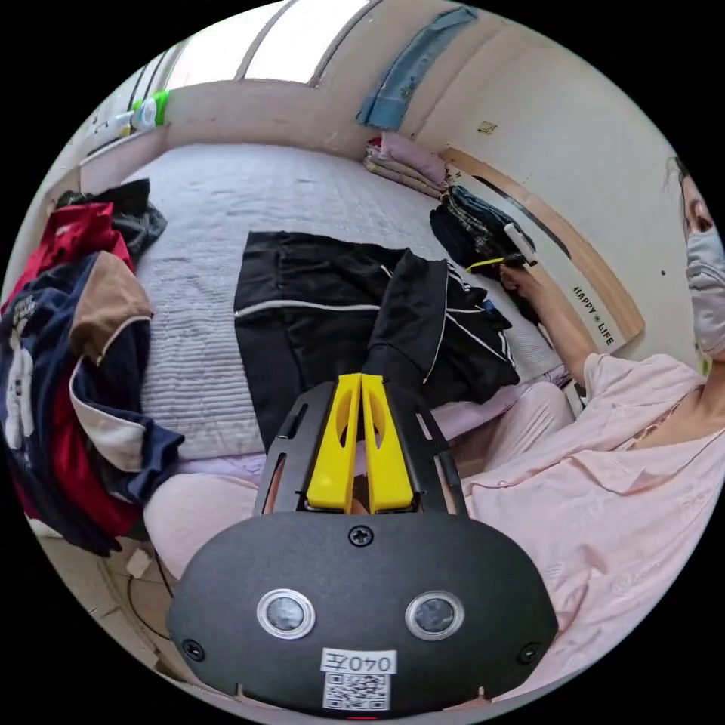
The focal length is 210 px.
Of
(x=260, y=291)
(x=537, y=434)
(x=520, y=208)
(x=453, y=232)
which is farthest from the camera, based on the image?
(x=520, y=208)

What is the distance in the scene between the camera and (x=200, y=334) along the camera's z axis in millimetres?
279

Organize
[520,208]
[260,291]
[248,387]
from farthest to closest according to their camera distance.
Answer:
[520,208] → [260,291] → [248,387]

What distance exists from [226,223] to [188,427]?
55.0 cm

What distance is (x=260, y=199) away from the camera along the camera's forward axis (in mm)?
554

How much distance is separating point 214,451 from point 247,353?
152mm

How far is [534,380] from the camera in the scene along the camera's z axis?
656 millimetres

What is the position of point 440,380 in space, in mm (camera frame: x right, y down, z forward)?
(149, 21, 411)

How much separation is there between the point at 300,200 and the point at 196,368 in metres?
0.75

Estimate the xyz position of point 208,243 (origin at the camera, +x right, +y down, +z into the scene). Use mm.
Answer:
(-386, -308, 376)

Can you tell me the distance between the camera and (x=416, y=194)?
1.38m

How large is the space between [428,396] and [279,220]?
0.65 metres

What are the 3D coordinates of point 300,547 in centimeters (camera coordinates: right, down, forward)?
(-1.7, 4.6, 4.2)

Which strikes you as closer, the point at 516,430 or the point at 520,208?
the point at 516,430

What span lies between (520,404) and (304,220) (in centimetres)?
87.8

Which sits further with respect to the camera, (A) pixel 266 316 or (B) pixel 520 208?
(B) pixel 520 208

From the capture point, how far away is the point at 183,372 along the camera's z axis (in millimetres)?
244

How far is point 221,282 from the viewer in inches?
13.39

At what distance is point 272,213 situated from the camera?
528 millimetres

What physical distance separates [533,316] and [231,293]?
1.28 metres

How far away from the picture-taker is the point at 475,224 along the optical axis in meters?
0.77

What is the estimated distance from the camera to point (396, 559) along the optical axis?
1.57 inches
